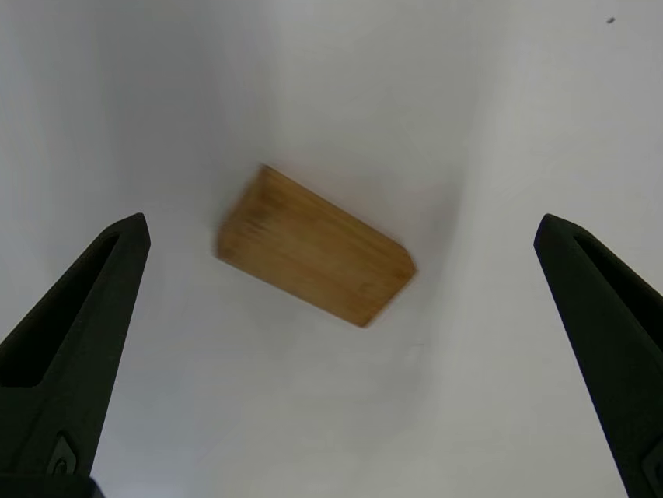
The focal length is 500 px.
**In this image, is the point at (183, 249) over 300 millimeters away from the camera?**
no

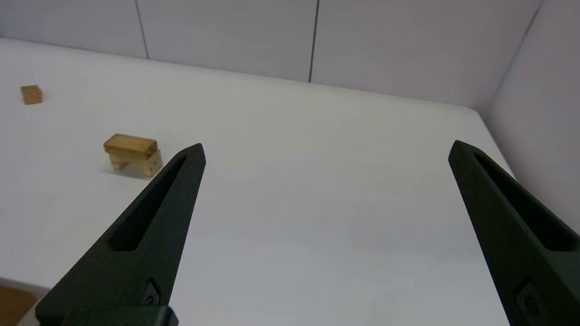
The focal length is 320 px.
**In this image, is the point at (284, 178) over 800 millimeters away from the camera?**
no

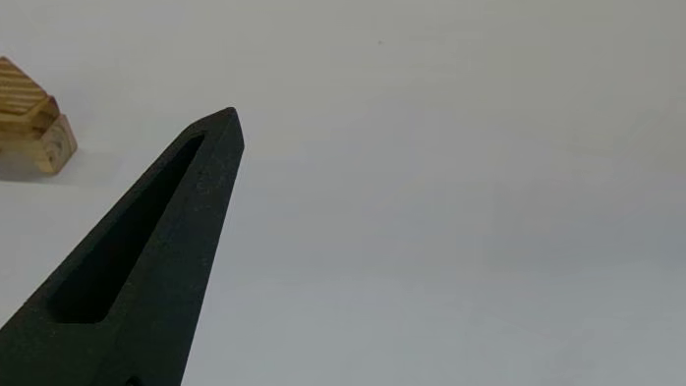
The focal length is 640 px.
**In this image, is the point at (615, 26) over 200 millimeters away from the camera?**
yes

